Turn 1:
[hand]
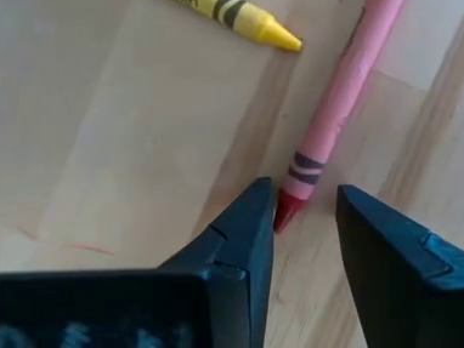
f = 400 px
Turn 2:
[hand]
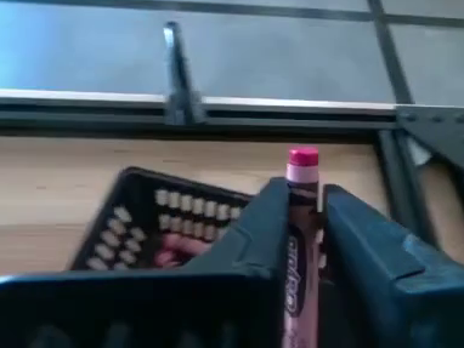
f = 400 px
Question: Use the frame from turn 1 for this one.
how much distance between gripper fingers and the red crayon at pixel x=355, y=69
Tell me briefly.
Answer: The gap between the jaw tips and the red crayon at pixel x=355, y=69 is about 37mm.

